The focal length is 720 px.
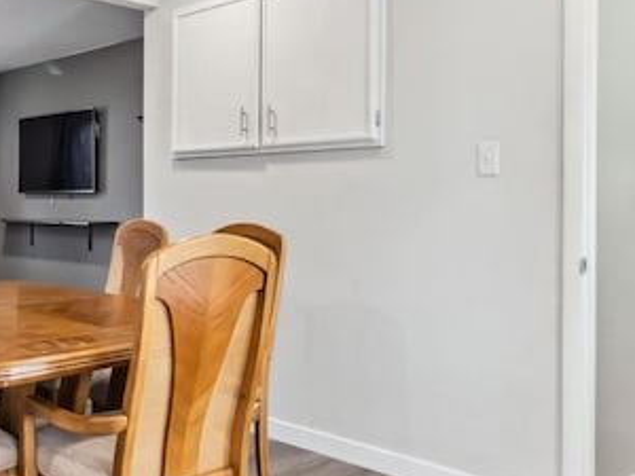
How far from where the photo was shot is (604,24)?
3.02 meters

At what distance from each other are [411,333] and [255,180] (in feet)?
3.51

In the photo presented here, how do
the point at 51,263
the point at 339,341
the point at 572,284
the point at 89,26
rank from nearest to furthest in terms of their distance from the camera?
the point at 572,284, the point at 339,341, the point at 89,26, the point at 51,263

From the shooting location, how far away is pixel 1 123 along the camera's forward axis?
6.93 meters

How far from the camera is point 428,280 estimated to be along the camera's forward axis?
2.99 m

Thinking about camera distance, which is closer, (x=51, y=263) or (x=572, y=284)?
(x=572, y=284)

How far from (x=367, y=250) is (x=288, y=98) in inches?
30.7

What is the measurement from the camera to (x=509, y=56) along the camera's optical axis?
2.77 metres

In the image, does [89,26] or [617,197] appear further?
[89,26]

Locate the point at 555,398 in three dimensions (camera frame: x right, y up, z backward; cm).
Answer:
(81, -56, -271)

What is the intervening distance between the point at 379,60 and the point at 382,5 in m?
0.23

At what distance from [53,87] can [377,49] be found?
4282 mm

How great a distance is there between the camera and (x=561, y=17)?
264 cm

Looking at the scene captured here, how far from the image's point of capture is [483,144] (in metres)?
2.84

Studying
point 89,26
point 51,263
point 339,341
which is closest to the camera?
point 339,341

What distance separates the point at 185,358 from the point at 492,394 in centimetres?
157

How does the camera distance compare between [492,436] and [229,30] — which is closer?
[492,436]

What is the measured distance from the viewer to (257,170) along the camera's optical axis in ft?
11.5

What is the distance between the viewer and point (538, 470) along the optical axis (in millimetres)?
2752

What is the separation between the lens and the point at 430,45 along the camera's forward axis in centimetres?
295

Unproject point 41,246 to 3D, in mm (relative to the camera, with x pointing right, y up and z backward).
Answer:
(-2600, -83, -6449)

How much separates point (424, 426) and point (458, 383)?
24 centimetres

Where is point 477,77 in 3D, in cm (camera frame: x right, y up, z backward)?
(58, 61, -285)
